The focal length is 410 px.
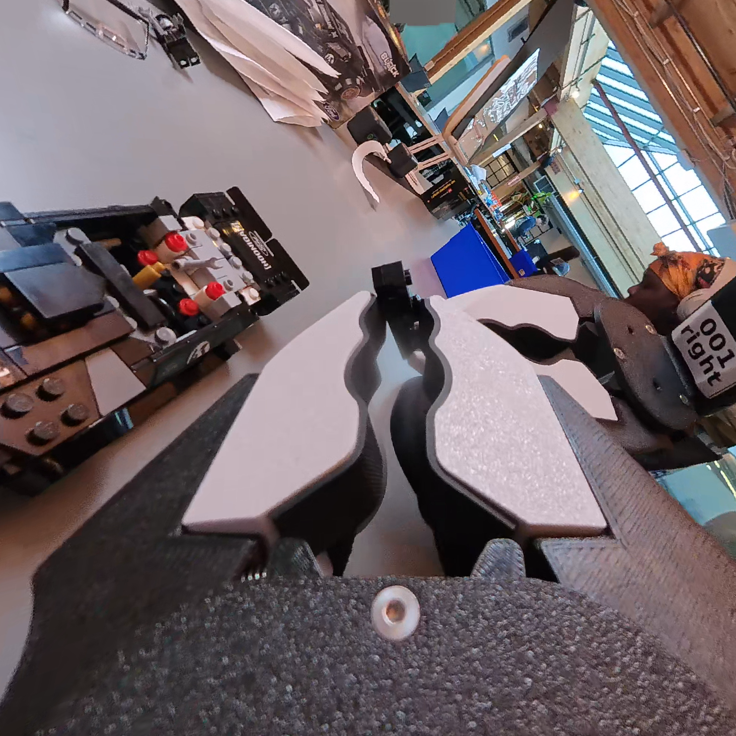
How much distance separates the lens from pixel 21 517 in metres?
0.116

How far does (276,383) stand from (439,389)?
0.037 metres

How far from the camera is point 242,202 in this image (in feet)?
0.698

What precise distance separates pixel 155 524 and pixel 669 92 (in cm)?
567.8

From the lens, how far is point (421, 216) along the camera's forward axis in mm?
935

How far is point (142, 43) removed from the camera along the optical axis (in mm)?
272

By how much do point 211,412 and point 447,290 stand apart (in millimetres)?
678

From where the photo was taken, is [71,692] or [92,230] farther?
[92,230]

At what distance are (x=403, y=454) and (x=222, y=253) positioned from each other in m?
0.167

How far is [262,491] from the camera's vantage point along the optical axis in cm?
7.1

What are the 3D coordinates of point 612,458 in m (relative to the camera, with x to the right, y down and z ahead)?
(0.045, 0.016, 0.072)

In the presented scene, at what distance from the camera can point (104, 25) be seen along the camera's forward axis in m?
0.241

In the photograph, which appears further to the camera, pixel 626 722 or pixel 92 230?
pixel 92 230

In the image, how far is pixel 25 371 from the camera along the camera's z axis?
10.2 centimetres

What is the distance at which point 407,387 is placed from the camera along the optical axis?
0.329 m

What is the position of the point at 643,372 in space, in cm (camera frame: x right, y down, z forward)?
(13.1, 0.1, 18.2)

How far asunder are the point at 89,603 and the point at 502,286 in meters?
0.166

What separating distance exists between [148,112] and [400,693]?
0.301 m

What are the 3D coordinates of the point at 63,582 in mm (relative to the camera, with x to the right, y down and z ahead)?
(-41, 28, 62)

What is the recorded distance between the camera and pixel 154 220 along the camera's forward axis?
0.542 feet
